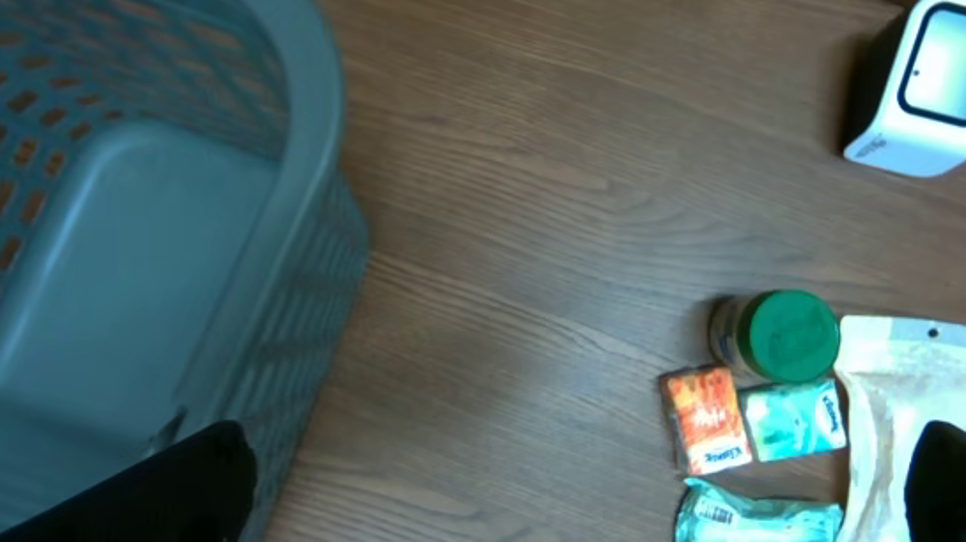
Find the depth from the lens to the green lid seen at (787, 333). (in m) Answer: 0.397
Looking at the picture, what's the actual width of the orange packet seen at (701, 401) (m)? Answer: 0.050
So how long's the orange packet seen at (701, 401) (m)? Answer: 0.077
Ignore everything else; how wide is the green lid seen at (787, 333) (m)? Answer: 0.070
